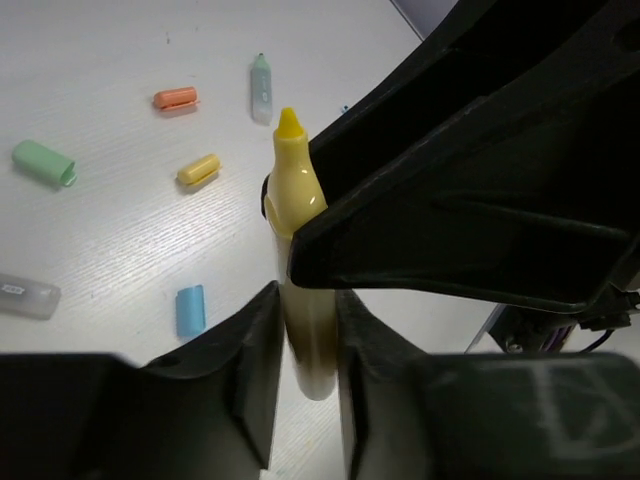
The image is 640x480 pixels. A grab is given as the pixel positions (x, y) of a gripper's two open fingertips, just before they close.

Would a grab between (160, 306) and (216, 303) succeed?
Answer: Yes

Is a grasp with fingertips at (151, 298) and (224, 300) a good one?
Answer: Yes

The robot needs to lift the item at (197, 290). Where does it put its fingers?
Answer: [[148, 298], [227, 328]]

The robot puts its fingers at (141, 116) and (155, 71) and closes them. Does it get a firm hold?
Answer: No

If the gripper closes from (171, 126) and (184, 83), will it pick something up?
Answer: Yes

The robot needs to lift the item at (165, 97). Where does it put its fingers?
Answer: [[143, 105], [203, 102]]

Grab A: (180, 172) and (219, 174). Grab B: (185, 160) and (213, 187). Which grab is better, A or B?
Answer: B

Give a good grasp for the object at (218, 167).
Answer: [[188, 158], [212, 188]]

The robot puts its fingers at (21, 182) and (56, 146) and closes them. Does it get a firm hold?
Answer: Yes

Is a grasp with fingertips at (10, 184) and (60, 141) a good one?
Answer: Yes

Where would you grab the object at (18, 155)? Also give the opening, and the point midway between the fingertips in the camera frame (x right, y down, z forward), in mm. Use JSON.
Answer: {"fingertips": [[27, 185], [59, 147]], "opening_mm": 45, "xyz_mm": [-237, -68, 329]}

